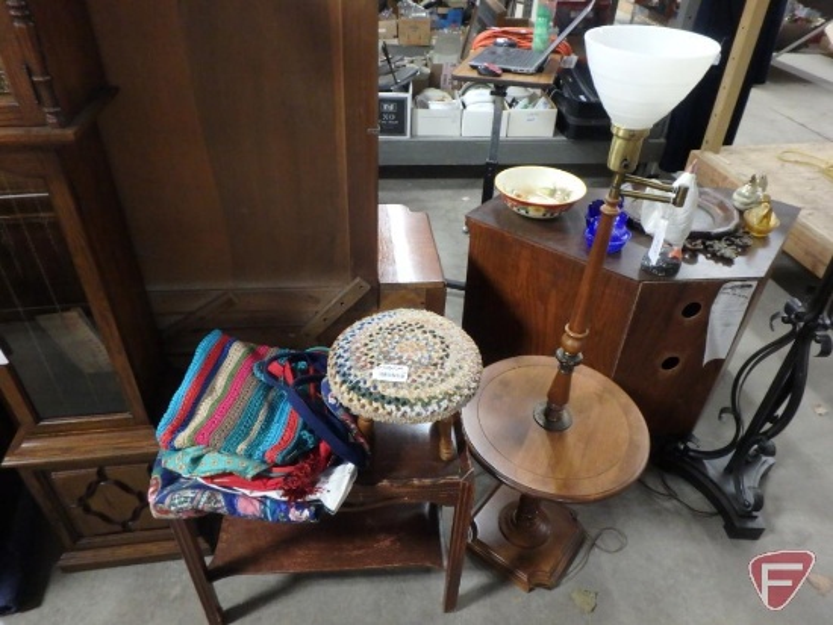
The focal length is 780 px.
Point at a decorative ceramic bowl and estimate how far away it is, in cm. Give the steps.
Position in the image: (539, 191)
Edges: (496, 186), (583, 194)
Span in the image = √((583 - 496)² + (194 - 186)²) = 87 px
True span ≈ 25.8 cm
Distance from the camera = focal length · true span / span in the image = 780 · 25.8 / 87 = 231.3 cm
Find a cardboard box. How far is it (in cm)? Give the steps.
Position in the image: (394, 114)
Edges: (393, 138), (397, 91)
Span in the image = √((397 - 393)² + (138 - 91)²) = 47 px
True span ≈ 21.7 cm
Distance from the camera = focal length · true span / span in the image = 780 · 21.7 / 47 = 360.1 cm
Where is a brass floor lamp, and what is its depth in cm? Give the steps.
Position in the image: (564, 397)
Edges: (518, 583), (659, 29)
Span in the image = √((659 - 518)² + (583 - 29)²) = 572 px
True span ≈ 128.4 cm
Distance from the camera = focal length · true span / span in the image = 780 · 128.4 / 572 = 175.1 cm
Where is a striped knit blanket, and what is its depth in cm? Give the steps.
Position in the image: (233, 406)
Edges: (184, 379), (312, 448)
Span in the image = √((312 - 184)² + (448 - 379)²) = 145 px
True span ≈ 31.3 cm
Distance from the camera = focal length · true span / span in the image = 780 · 31.3 / 145 = 168.4 cm
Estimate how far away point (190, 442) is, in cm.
163.0
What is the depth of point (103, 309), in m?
1.647
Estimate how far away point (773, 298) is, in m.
3.103
